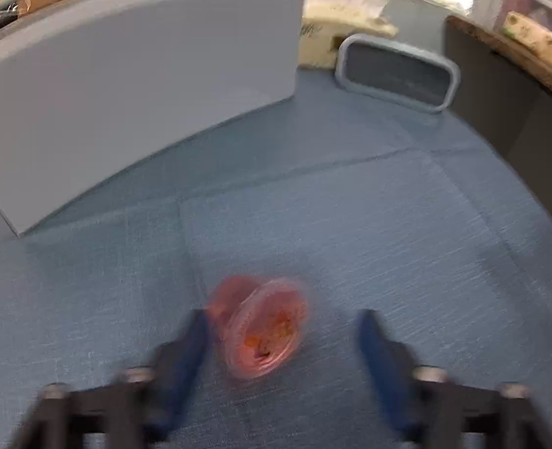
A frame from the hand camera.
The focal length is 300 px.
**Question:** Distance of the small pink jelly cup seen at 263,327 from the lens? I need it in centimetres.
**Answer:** 11.4 cm

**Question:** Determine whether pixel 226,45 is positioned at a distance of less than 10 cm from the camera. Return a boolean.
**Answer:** False

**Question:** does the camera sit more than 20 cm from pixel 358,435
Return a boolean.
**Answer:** False

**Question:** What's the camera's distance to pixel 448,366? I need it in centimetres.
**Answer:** 12.9 cm

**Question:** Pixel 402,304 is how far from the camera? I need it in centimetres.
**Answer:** 15.2 cm

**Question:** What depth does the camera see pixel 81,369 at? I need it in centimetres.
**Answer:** 11.6 cm

